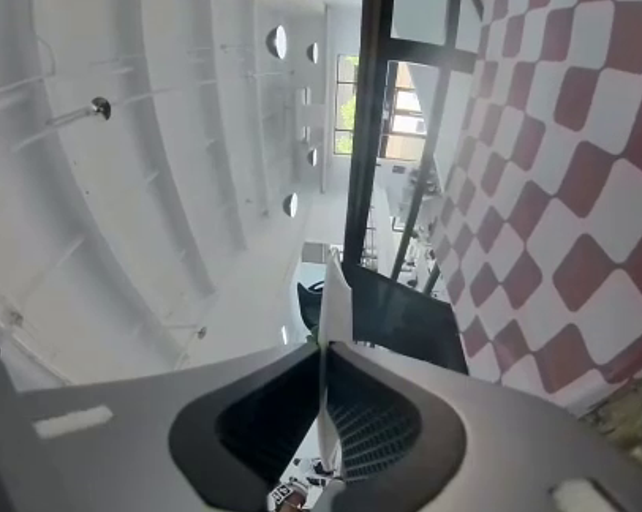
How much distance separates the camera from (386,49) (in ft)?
1.631

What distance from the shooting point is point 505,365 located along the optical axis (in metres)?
0.336

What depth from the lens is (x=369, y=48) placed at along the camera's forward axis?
1.628 ft

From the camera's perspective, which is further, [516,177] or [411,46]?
[411,46]

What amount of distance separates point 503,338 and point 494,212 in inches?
9.70

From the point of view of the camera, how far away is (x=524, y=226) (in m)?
0.325

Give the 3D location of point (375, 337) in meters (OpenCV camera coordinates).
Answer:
(0.245, 0.373, 1.060)

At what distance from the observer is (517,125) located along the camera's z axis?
1.049 feet

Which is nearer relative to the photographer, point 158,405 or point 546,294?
point 158,405

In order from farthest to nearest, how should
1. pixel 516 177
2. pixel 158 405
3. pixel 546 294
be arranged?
pixel 516 177
pixel 546 294
pixel 158 405

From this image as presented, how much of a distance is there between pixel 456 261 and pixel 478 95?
42.9cm

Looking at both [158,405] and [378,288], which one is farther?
[378,288]

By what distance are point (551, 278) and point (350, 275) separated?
610mm

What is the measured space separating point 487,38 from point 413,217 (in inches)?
24.46

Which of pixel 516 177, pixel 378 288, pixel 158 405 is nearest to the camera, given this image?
pixel 158 405

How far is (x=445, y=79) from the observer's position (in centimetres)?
53.4

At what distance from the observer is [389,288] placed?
0.801 m

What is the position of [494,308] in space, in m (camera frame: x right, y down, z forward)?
(0.329, 0.108, 0.398)

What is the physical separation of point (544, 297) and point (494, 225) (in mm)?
195

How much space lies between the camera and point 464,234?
0.547 m

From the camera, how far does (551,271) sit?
0.857ft

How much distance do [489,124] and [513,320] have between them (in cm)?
41.0

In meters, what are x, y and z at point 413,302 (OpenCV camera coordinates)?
(0.321, 0.167, 0.806)
